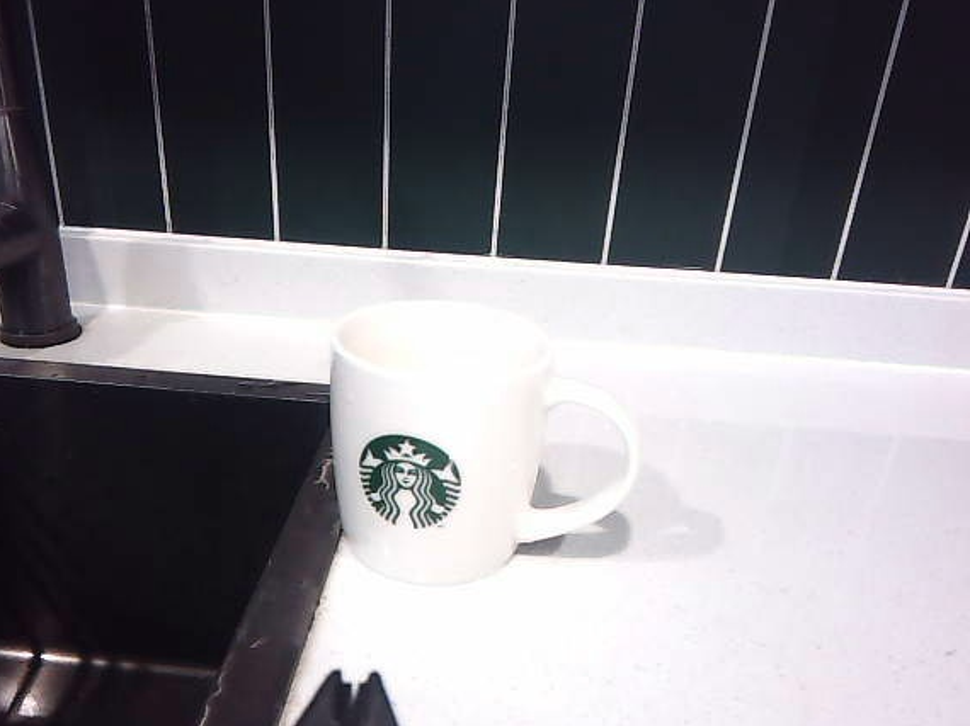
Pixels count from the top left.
**Question:** the mug at (x=434, y=442) how wide
a: 0.195m b: 0.116m
**Answer:** b

**Question:** I want to know how far the mug at (x=434, y=442) is from the camera.
a: 0.530m b: 0.140m c: 0.273m d: 1.031m
**Answer:** c

